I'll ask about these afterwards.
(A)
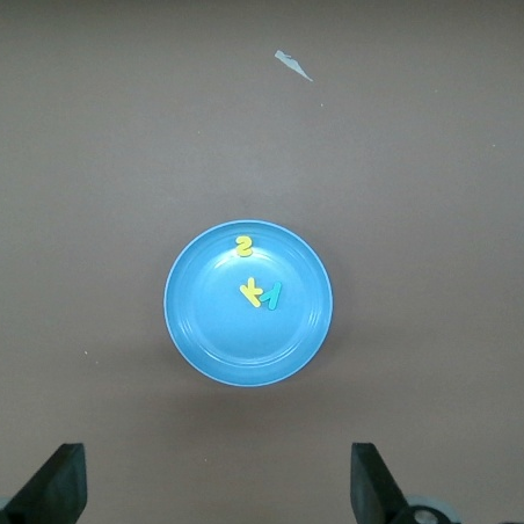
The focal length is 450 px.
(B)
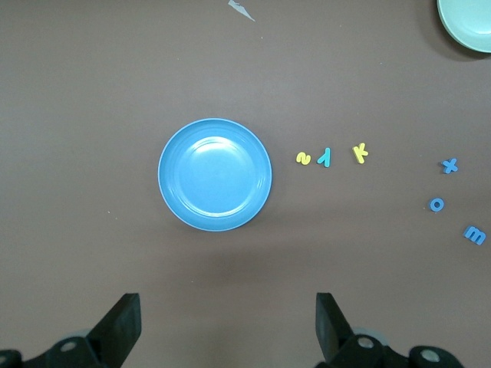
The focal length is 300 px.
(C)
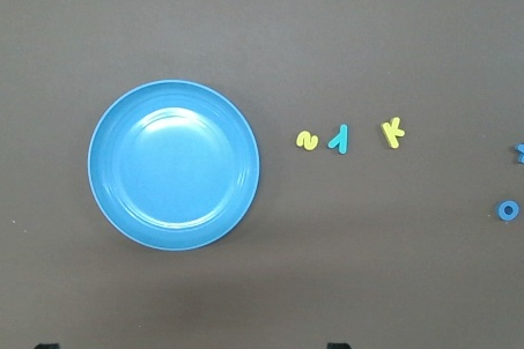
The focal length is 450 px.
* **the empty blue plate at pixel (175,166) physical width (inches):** 7.8
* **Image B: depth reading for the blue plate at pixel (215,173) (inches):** 21.0
